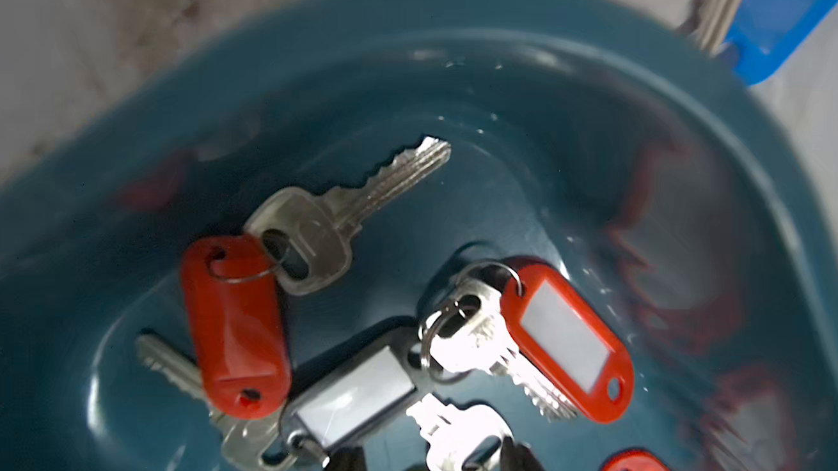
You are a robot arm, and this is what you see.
Prompt: After rotating the photo 90 degrees clockwise, is the silver key seen at <318, 222> lower or higher than the white insert seen at <553, 323>?
Response: Higher.

Prompt: From the camera's view, which side of the silver key seen at <318, 222> should I push, left or right, to slide it away from the white insert seen at <553, 323>?
Response: Right.

Prompt: Scanning the photo from top to bottom, do you reach the silver key seen at <318, 222> after the white insert seen at <553, 323>?
Response: No.

